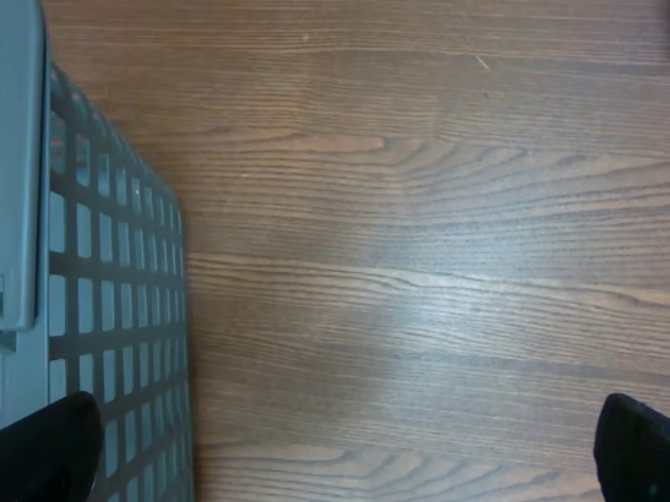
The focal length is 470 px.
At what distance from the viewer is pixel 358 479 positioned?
40.9 centimetres

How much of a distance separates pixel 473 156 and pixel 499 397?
218 mm

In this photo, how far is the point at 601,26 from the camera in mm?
443

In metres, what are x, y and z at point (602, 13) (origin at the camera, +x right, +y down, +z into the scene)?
(0.257, -0.228, 0.444)

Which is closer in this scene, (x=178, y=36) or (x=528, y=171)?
(x=528, y=171)

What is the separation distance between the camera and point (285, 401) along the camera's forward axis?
42.1 centimetres

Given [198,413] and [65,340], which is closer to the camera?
[65,340]

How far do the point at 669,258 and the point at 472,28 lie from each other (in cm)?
28.0

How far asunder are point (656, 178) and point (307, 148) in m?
0.322

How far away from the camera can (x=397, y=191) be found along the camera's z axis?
437 mm

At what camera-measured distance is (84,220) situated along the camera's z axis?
0.237 metres

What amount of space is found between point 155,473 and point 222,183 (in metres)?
0.255

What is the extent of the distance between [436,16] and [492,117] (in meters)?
0.116

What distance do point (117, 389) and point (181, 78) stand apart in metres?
0.324

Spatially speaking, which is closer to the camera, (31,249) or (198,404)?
(31,249)

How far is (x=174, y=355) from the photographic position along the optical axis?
1.227ft

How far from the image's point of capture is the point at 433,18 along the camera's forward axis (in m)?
0.456

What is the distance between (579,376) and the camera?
1.330ft

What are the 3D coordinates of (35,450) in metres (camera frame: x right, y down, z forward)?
(-0.047, 0.032, 0.074)

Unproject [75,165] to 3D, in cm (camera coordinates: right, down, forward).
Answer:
(-12.8, -4.2, 23.3)

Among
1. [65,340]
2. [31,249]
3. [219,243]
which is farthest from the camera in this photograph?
[219,243]

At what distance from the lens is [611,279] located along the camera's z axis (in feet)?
1.356

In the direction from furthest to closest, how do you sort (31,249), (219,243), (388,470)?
(219,243) > (388,470) > (31,249)
